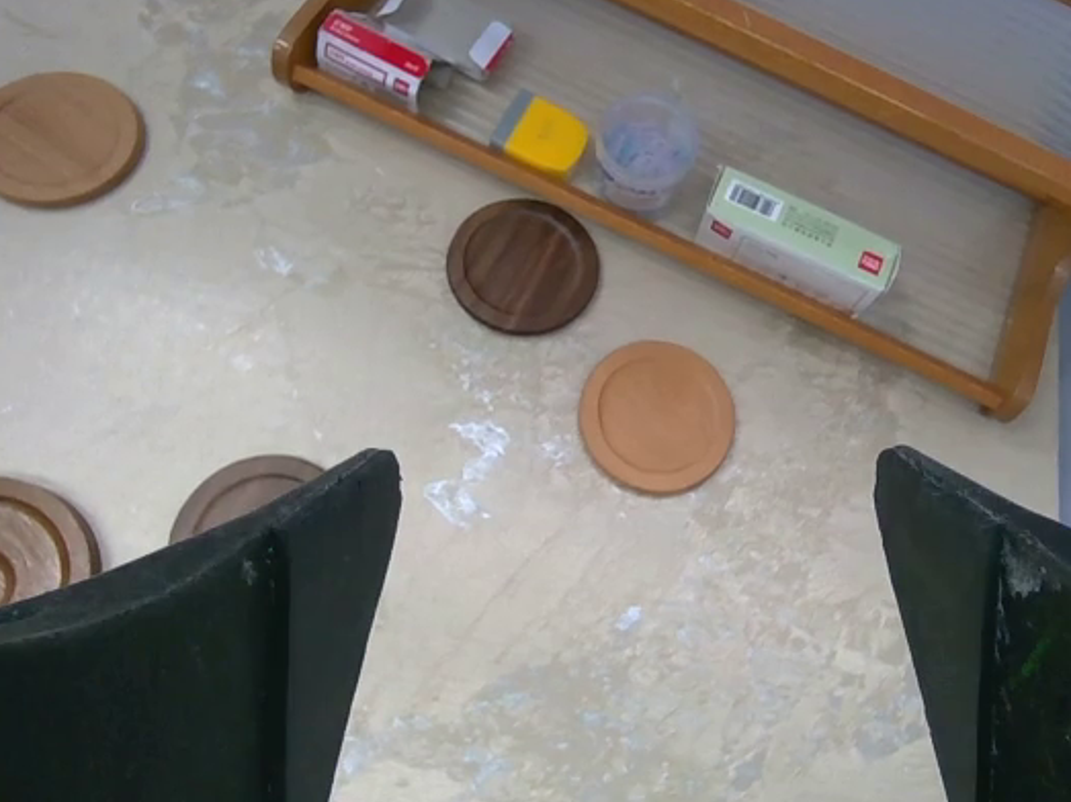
The rack is at a depth of 19.4 inches.
A grasp on the grey tub requires a jaw opening of about 2.3 inches.
The orange-tan coaster measures 3.6 inches across.
The real-world width of the green-white box seen at <803, 240> is close to 1.9 inches.
The yellow block sits 19.3 inches from the camera.
Between the orange-tan coaster seen at <656, 416> and the rack seen at <1039, 305>, the distance is 9.8 inches.
The distance from the yellow block seen at <547, 136> to the red-white box seen at <373, 52> is 4.4 inches.
The maximum extent of the green-white box seen at <803, 240> is roughly 4.5 inches.
